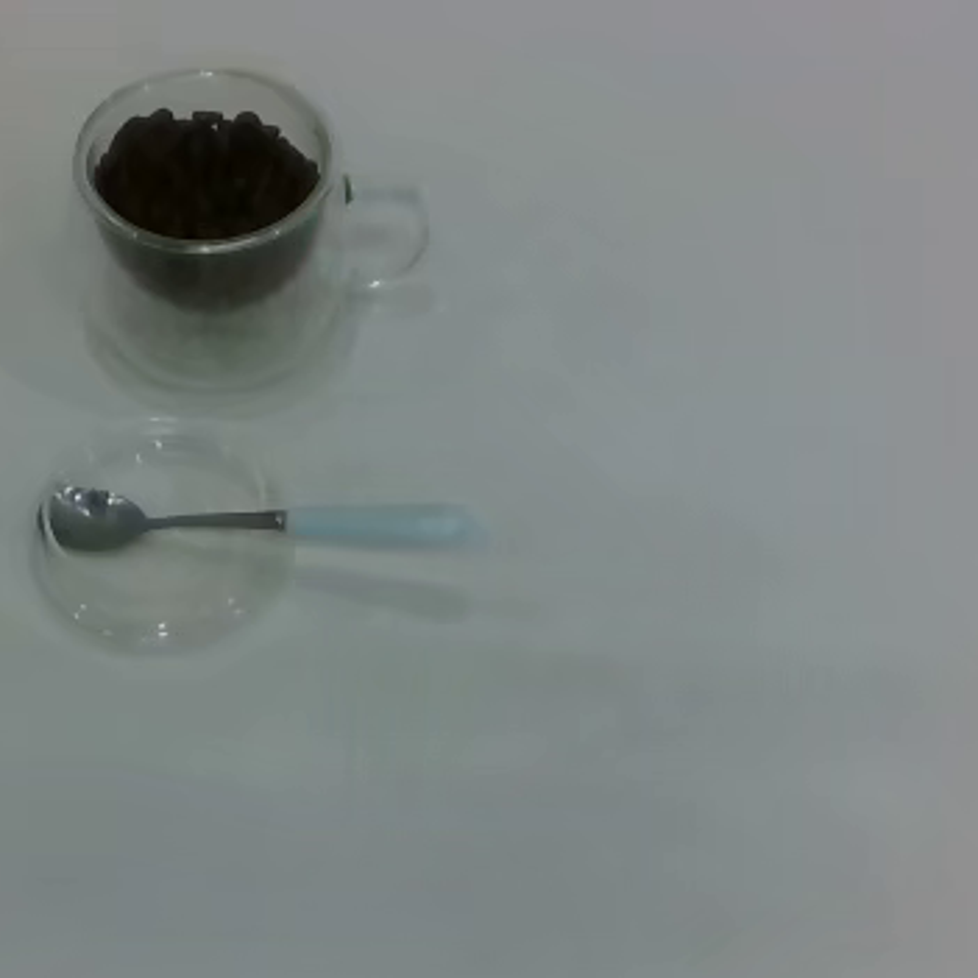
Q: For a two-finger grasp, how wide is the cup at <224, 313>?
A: 11.3 cm
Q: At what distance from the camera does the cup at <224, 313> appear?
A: 58.9 cm
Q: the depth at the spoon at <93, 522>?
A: 56.9 cm
